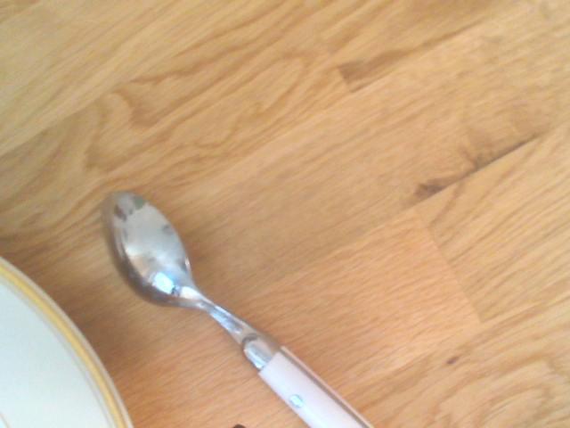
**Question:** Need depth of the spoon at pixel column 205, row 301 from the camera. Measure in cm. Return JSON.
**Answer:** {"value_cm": 19.8}

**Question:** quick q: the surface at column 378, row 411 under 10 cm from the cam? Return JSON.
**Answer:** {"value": false}

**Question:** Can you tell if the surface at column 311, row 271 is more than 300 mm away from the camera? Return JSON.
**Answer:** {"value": false}

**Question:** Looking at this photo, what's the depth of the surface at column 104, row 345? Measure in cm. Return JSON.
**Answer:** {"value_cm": 20.9}

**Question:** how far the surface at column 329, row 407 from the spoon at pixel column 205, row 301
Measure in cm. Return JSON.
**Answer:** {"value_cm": 5.8}

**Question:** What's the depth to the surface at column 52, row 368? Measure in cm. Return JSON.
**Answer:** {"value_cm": 18.8}

